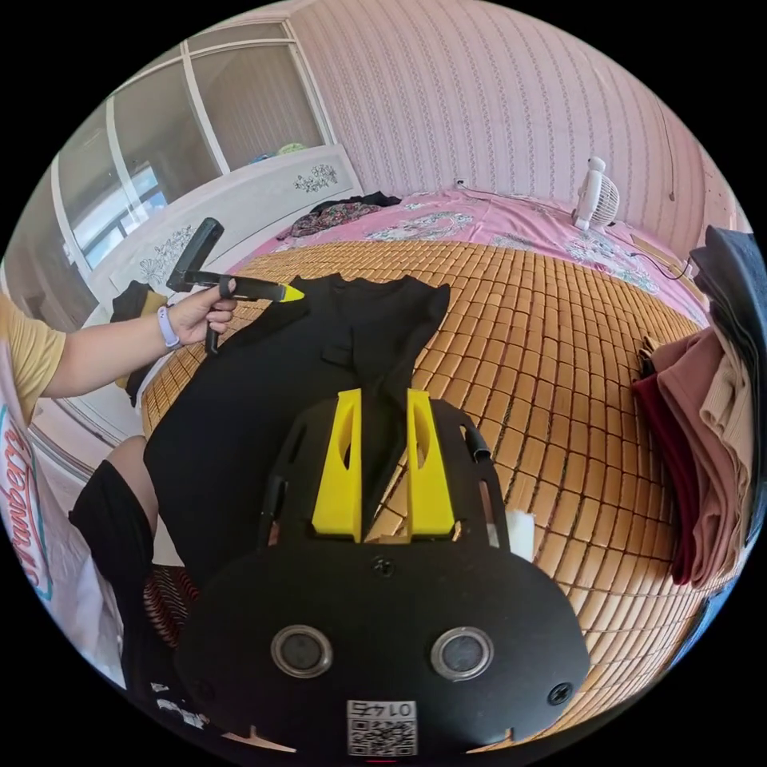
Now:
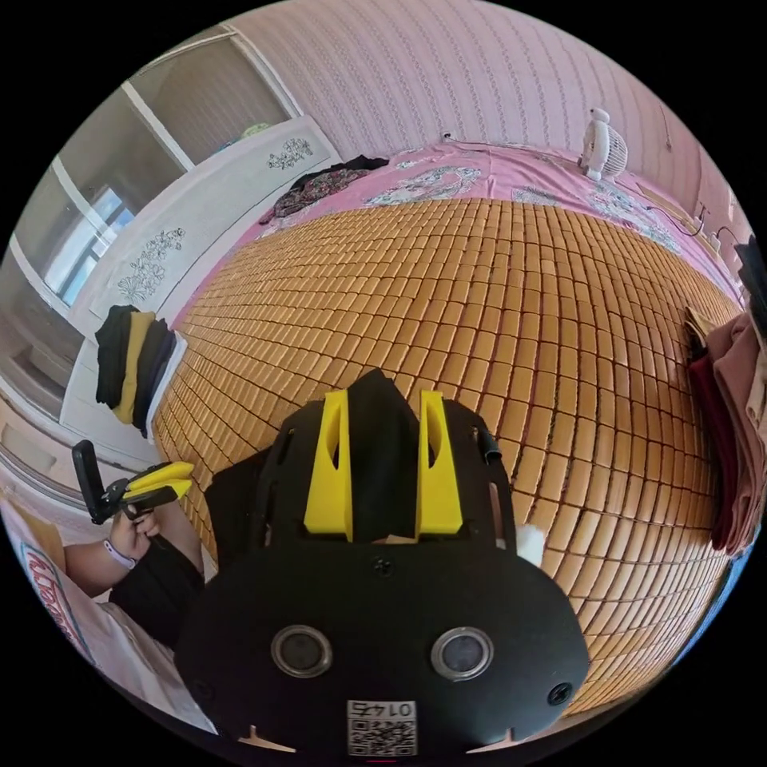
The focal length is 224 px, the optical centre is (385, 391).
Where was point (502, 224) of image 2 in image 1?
[467, 264]
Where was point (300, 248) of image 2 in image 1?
[302, 268]
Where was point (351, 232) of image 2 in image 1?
[345, 260]
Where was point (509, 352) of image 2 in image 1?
[433, 364]
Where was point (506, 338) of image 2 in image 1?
[434, 353]
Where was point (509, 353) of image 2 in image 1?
[432, 364]
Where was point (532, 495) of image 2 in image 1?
hidden
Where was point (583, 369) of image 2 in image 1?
[500, 382]
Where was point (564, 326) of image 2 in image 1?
[491, 347]
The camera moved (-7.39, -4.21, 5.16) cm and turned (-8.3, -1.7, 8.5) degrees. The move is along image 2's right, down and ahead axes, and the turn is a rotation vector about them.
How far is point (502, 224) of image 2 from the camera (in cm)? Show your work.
Match in image 1: (467, 264)
Lens distortion: too large to triangulate
Depth ≈ 31.4 cm
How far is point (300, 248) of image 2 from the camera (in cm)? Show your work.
Match in image 1: (302, 268)
Lens distortion: too large to triangulate
Depth ≈ 50.8 cm
